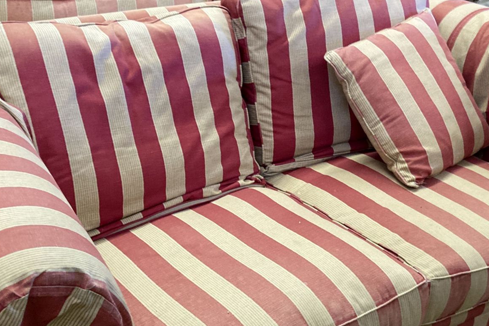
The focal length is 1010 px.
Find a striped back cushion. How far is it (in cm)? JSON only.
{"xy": [127, 109], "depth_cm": 231.4}
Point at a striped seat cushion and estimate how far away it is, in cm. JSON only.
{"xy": [454, 224], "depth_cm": 243.2}
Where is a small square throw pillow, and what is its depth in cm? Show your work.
Location: (411, 98)
Edge pixels: (372, 35), (453, 164)
Size in the image = sqrt((453 - 372)^2 + (164 - 35)^2) = 152 px
True size ≈ 39.5 cm
Distance = focal length * true size / size in the image = 1010 * 39.5 / 152 = 262.5 cm
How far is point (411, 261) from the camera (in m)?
2.321
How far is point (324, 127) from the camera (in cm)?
266.0
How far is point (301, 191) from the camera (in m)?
2.585
